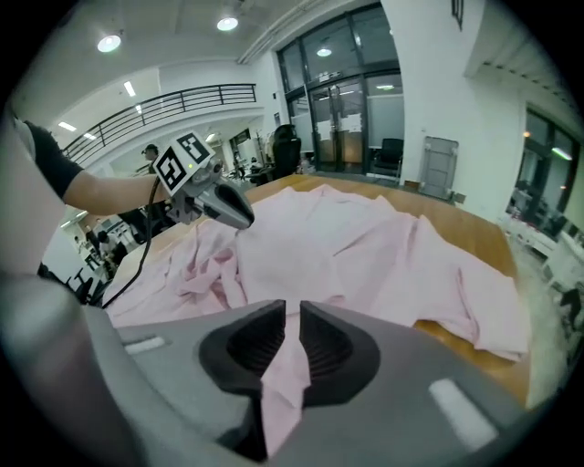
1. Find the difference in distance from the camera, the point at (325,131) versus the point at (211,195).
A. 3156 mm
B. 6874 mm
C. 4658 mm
A.
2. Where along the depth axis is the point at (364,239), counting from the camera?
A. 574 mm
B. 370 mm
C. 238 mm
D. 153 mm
C.
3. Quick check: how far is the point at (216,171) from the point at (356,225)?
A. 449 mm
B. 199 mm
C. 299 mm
C.
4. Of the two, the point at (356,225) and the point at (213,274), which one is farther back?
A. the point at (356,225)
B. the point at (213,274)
A.
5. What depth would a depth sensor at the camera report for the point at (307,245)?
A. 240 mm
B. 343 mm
A.
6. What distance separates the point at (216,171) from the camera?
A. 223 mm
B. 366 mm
A.
